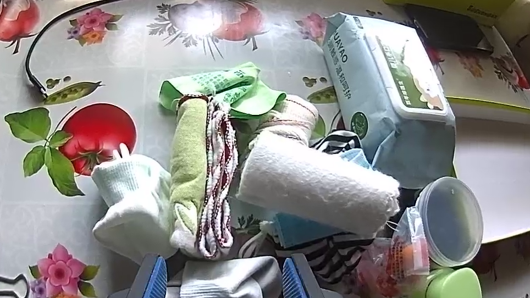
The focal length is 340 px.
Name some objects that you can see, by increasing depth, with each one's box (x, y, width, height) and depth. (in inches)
1. white sock: [92, 151, 83, 112]; 8.3 in
2. white rolled towel: [236, 132, 163, 105]; 8.4 in
3. green rolled cloth: [170, 98, 38, 158]; 8.6 in
4. clear plastic container: [416, 176, 67, 91]; 8.7 in
5. blue wet wipes package: [272, 148, 99, 101]; 9.0 in
6. blue wet wipes package: [323, 13, 132, 176]; 9.5 in
7. green rolled cloth: [159, 62, 127, 57]; 11.3 in

